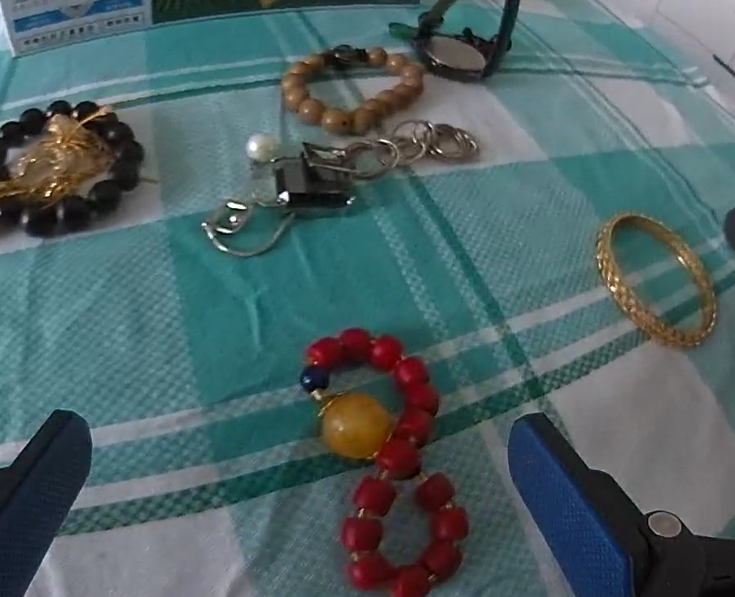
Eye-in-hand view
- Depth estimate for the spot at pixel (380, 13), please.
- Estimated at 28.9 centimetres.
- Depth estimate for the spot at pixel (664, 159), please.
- Estimated at 25.5 centimetres.
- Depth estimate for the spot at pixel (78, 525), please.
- Estimated at 9.9 centimetres.
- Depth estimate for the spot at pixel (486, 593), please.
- Estimated at 11.0 centimetres.
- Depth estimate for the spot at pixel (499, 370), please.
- Estimated at 14.9 centimetres.
